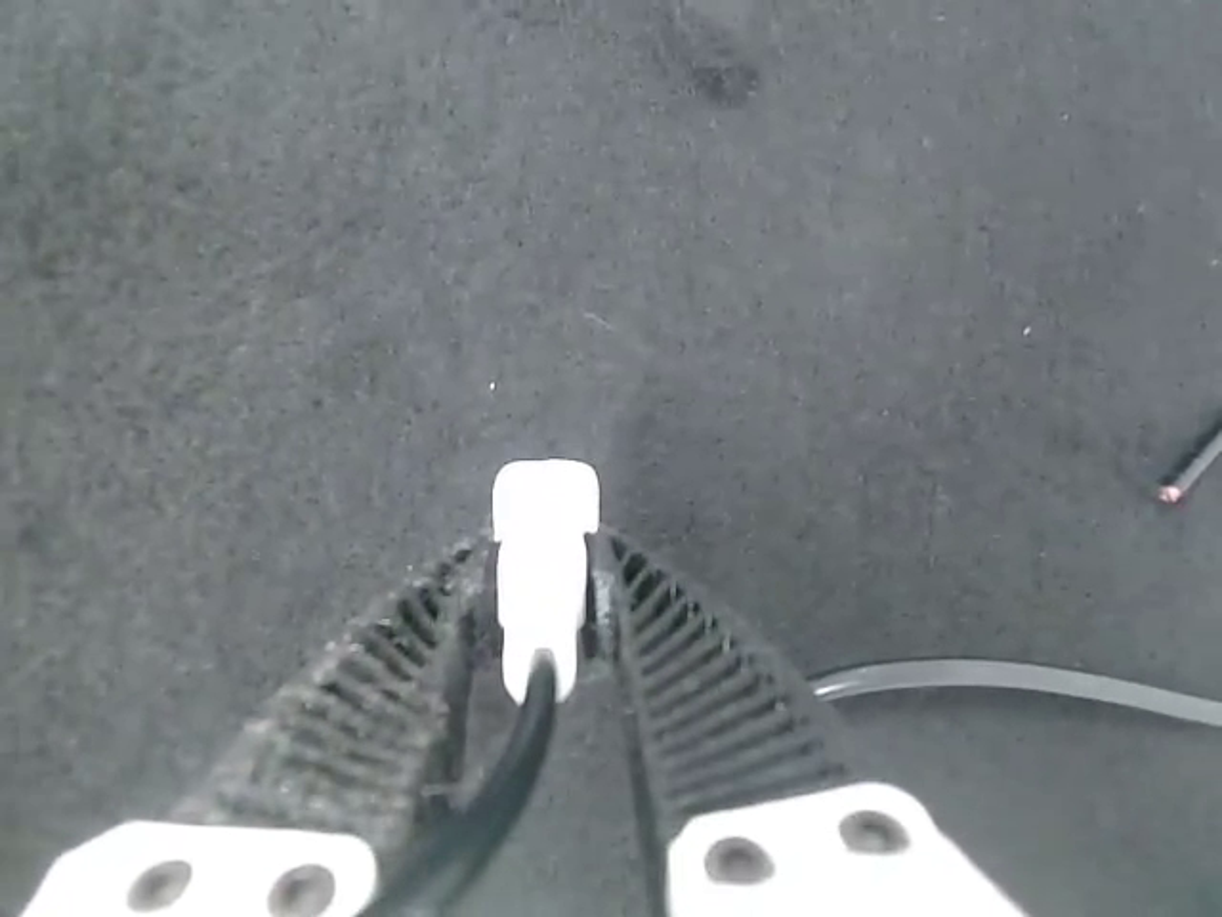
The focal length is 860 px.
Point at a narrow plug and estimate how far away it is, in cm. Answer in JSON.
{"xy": [543, 505], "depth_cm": 12.7}
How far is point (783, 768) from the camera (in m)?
0.084
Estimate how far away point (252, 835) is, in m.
0.075
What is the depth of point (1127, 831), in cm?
17.2
